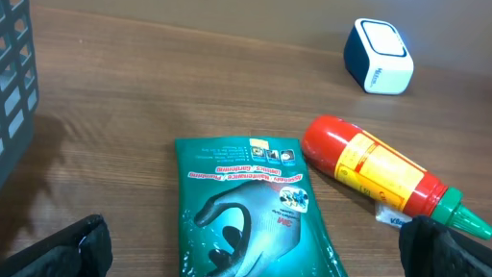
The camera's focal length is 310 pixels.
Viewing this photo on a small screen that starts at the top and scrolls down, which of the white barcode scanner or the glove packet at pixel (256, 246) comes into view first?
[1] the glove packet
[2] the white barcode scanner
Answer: 2
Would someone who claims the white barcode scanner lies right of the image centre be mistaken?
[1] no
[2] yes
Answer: 1
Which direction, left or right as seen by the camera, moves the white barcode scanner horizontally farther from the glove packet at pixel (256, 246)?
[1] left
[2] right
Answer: 2
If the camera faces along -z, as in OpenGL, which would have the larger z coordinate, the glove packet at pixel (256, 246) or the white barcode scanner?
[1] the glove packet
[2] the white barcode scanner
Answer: 1
